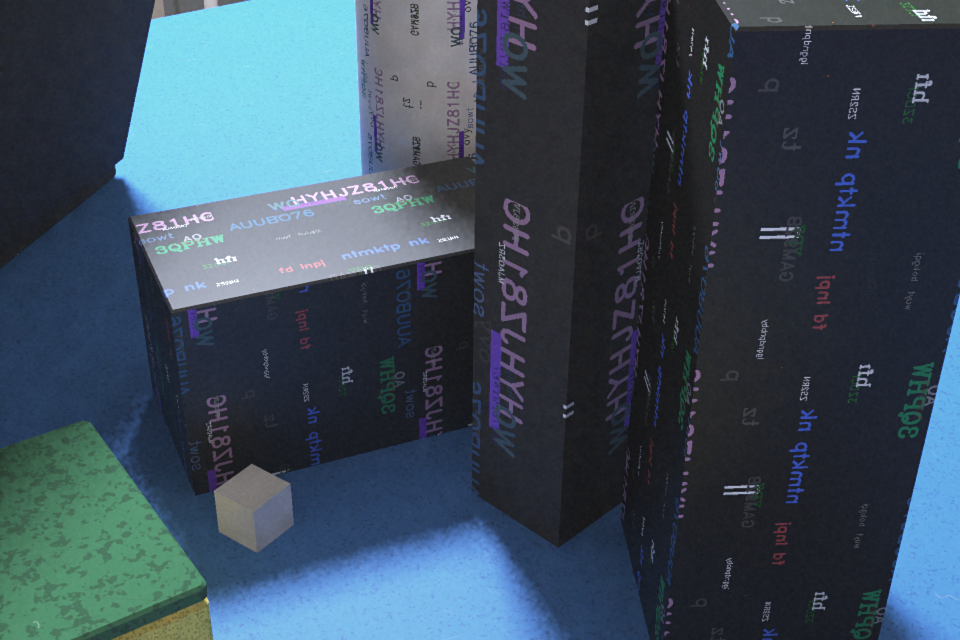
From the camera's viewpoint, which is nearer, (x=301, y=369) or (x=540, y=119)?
(x=540, y=119)

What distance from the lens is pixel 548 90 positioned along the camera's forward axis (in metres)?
0.367

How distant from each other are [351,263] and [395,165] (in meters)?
0.103

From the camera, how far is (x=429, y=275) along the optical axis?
0.457 m

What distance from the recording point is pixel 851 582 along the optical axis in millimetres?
382

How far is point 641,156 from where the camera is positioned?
389mm

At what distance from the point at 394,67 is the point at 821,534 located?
0.249m

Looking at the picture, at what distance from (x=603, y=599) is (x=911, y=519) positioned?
11.4 centimetres

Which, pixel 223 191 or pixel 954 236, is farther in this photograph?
pixel 223 191

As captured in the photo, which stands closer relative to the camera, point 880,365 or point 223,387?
point 880,365

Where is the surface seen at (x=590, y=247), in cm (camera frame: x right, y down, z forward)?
(3.2, -2.1, 38.9)

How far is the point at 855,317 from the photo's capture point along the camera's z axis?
1.093 ft

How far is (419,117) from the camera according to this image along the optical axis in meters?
0.526

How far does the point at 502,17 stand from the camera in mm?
369

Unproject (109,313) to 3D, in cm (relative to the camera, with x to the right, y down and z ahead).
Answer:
(-15.3, -0.3, 56.2)

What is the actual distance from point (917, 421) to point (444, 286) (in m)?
0.170

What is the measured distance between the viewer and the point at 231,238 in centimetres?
46.3

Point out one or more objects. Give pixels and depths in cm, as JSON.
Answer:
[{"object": "cube", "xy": [254, 507], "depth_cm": 43.3}]
